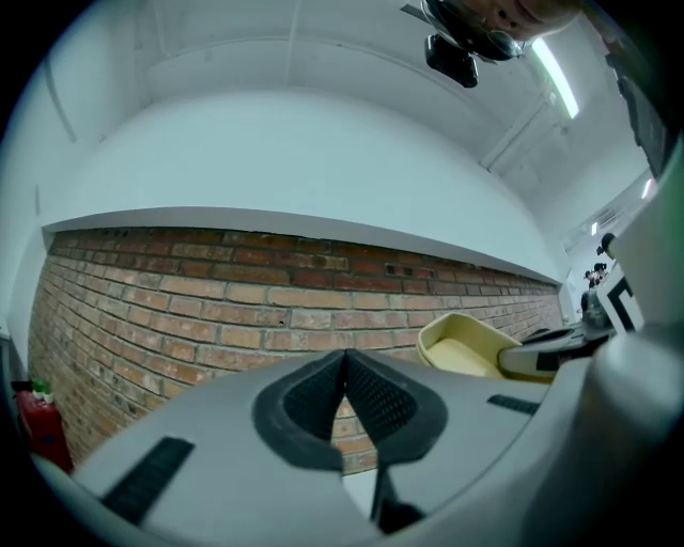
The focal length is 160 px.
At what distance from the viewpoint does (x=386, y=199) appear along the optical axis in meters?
0.46

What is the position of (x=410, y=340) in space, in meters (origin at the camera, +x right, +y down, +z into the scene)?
(0.207, 0.206, 0.451)

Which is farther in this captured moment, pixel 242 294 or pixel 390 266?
pixel 390 266

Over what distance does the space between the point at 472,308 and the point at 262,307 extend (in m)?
0.79

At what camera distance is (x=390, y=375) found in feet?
0.23

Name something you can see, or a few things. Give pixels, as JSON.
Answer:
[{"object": "container", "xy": [466, 347]}]

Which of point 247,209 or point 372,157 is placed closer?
point 247,209

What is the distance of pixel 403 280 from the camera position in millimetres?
527

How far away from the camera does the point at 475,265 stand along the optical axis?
0.68 metres

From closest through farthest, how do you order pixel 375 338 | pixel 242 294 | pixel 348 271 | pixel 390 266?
pixel 242 294, pixel 375 338, pixel 348 271, pixel 390 266

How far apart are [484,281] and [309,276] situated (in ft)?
2.75

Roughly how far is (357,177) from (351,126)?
479mm

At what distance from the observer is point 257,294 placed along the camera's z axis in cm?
39.4

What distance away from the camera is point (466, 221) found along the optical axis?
568 millimetres

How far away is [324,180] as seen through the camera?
423 millimetres

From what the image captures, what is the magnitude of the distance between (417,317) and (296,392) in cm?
50.9

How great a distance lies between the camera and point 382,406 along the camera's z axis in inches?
2.72

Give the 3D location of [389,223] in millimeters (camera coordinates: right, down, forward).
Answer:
(126, -134, 419)
